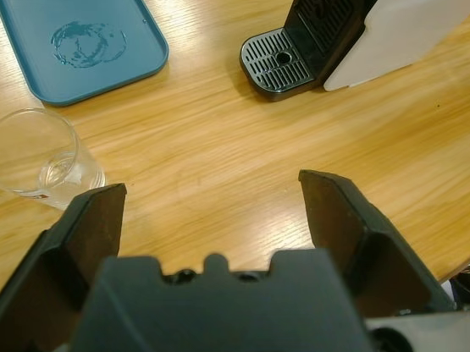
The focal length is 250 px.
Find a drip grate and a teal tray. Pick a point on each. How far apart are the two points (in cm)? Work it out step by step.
Drip grate: pixel (279, 60), depth ~ 31.1 cm
Teal tray: pixel (77, 43), depth ~ 31.1 cm
Difference in the image plane ~ 25.2 cm
Depth difference = 31.1 - 31.1 = 0.0 cm
Distance = sqrt(difference in the image plane**2 + depth difference**2) = sqrt(25.2**2 + 0.0**2) = 25.2 cm
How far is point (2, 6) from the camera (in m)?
0.308
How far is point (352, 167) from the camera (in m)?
0.318
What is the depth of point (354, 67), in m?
0.296
